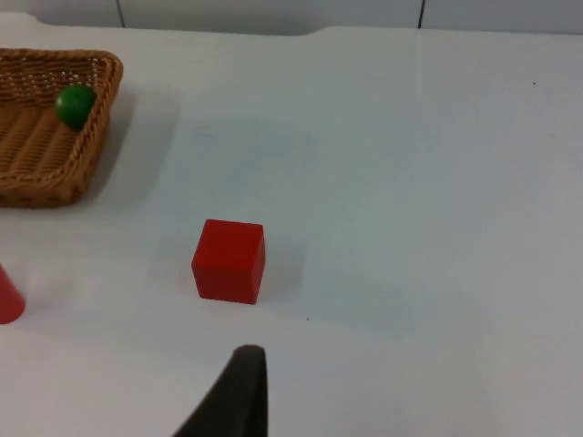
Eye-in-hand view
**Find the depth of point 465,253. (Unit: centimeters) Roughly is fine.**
49

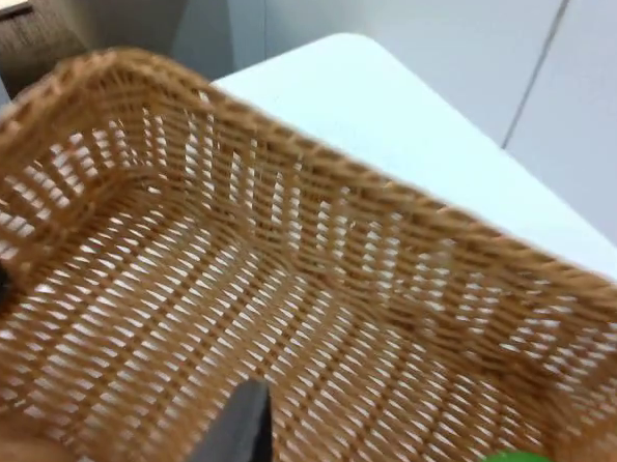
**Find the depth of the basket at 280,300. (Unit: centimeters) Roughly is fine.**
42

